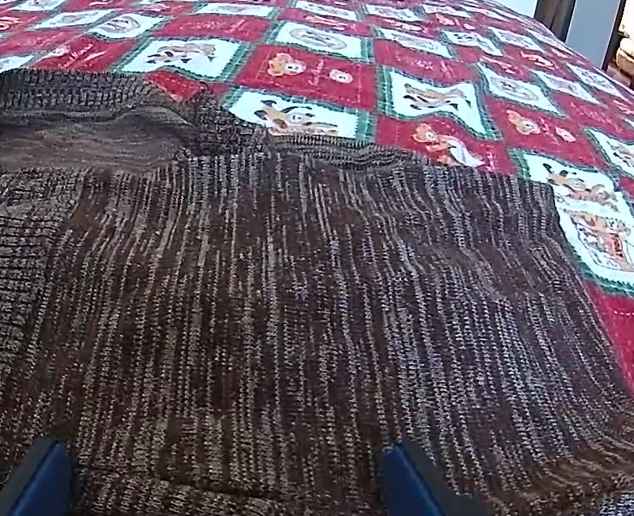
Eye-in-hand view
The point at (329, 191) lies at roughly nineteen centimetres from the camera.
The point at (215, 222) and the point at (199, 424) sit about eight centimetres from each other.
In this photo, of the point at (145, 124) and the point at (88, 366), the more distant one is the point at (145, 124).
Taking depth into account, the point at (145, 124) and the point at (545, 499) are twenty-two centimetres apart.
The distance from the camera to the point at (199, 424) is eleven centimetres.
